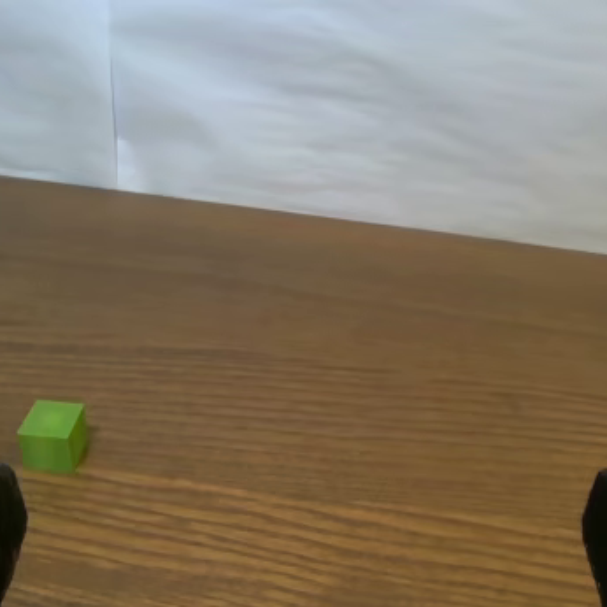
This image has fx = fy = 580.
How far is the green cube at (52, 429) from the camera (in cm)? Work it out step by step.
Real size ≈ 3.9 cm
Edge pixels: (52, 400), (52, 472)
Size in pixels = 472 - 400 = 72 px
Distance from the camera = focal length * real size / size in pixels = 580 * 3.9 / 72 = 31.4 cm
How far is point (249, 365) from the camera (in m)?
0.403
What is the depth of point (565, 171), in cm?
59.4
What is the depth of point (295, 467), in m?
0.326
